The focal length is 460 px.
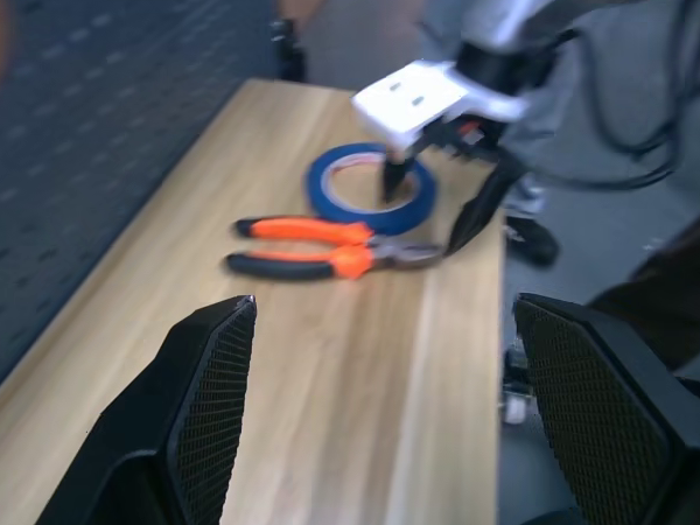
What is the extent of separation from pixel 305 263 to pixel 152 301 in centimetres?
11.0

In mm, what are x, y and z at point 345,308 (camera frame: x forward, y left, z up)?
(320, 3, -32)

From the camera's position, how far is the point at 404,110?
0.952ft

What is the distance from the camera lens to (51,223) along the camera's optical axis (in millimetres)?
294

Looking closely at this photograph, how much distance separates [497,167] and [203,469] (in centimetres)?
29.3

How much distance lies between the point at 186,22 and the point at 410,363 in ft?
1.13

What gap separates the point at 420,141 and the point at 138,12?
0.23m

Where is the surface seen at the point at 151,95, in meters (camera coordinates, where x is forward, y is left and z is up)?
(0.373, 0.162, 0.137)

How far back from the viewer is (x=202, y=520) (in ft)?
0.22

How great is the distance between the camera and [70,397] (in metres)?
0.27

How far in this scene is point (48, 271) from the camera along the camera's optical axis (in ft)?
0.97

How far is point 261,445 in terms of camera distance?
0.835 ft

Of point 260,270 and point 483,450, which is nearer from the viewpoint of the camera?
point 483,450

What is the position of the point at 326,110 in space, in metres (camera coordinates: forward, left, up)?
(0.500, 0.026, 0.165)

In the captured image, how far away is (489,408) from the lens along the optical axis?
0.898 ft

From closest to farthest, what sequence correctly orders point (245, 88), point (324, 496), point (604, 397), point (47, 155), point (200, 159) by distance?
point (604, 397), point (324, 496), point (47, 155), point (200, 159), point (245, 88)

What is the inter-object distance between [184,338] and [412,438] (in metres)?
0.21

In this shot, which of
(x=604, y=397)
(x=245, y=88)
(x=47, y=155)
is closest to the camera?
(x=604, y=397)

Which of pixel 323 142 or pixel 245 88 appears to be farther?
pixel 245 88

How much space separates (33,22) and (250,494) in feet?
0.92

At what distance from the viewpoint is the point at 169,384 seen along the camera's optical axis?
0.218ft

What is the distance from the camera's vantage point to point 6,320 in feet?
0.89

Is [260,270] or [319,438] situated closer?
[319,438]
